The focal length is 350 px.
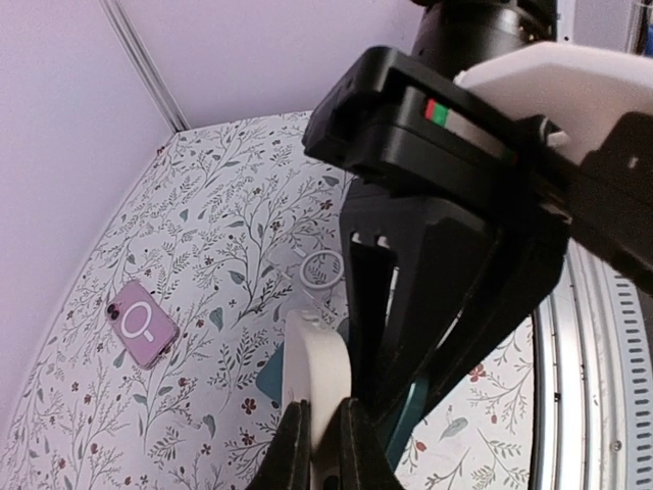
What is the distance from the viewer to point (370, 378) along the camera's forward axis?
3.87 inches

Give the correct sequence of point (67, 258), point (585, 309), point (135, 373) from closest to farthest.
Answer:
point (585, 309) → point (135, 373) → point (67, 258)

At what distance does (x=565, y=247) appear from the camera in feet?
0.277

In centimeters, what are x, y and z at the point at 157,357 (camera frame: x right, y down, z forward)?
(-20.7, 14.7, 38.5)

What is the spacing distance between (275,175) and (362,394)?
1.582ft

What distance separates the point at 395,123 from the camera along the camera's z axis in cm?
7.0

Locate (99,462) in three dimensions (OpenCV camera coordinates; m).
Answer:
(-0.276, 0.274, 0.306)

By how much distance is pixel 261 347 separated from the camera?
1.201 feet

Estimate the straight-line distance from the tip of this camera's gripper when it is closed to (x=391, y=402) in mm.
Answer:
20

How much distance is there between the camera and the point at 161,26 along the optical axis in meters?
0.599

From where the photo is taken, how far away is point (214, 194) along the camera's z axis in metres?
0.563

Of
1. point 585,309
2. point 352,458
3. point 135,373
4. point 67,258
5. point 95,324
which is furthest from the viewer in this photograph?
point 67,258

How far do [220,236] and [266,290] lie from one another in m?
0.133

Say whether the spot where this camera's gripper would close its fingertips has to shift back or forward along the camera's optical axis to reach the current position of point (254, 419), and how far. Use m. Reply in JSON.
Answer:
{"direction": "forward", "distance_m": 0.221}

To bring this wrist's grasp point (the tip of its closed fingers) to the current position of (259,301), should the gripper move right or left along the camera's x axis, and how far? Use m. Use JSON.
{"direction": "left", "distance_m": 0.076}

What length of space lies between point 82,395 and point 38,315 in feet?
0.693

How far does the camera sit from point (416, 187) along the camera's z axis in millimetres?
78

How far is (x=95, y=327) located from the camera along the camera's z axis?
1.466ft

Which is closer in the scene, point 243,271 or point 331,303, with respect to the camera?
point 331,303

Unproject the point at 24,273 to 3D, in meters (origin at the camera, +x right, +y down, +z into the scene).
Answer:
(-0.517, 0.057, 0.448)

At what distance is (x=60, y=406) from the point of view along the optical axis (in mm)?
368

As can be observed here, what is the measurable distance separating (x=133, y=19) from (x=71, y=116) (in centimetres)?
26.9

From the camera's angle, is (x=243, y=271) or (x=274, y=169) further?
(x=274, y=169)

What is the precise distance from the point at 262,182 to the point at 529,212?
19.67 inches

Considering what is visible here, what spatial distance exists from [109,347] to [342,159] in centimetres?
47.4

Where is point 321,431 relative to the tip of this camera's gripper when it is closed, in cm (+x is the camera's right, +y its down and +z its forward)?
(-0.1, 0.0, -0.9)

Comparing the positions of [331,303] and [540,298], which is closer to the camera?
[540,298]
